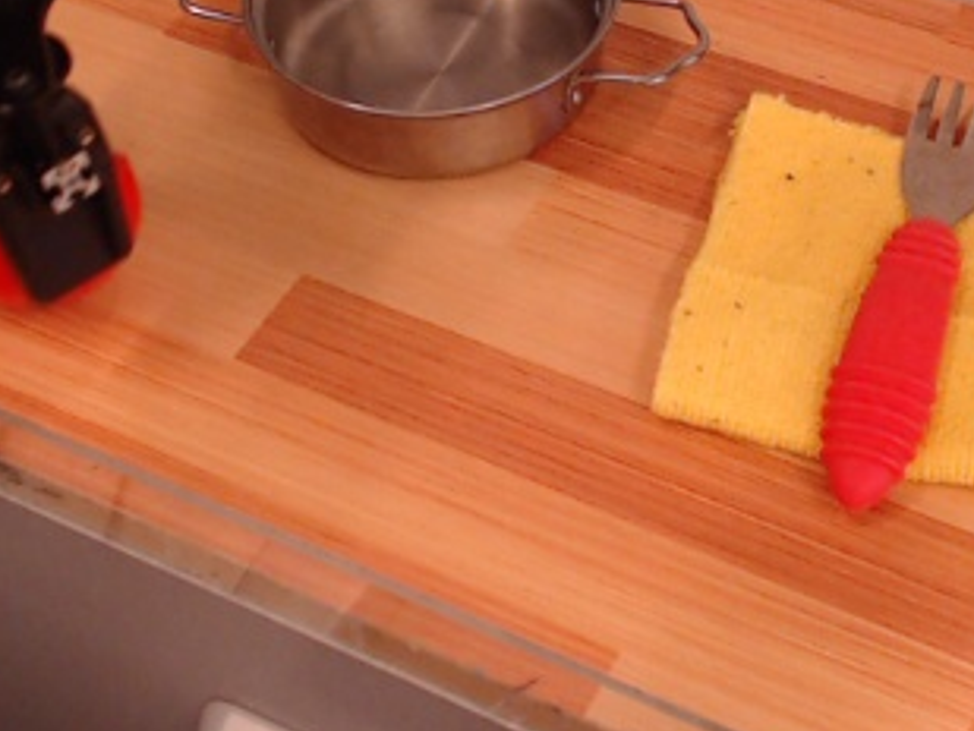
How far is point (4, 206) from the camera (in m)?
0.40
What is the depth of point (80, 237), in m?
0.42
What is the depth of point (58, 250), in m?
0.42
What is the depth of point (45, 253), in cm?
41.2
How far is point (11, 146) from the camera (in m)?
0.39
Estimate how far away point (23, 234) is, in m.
0.40
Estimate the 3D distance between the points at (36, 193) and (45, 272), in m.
0.02
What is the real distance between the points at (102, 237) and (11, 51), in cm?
5.4
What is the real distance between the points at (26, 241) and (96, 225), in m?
0.02
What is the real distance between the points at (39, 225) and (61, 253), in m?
0.01
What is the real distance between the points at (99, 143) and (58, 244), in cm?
2.9
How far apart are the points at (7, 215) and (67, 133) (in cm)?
2.2
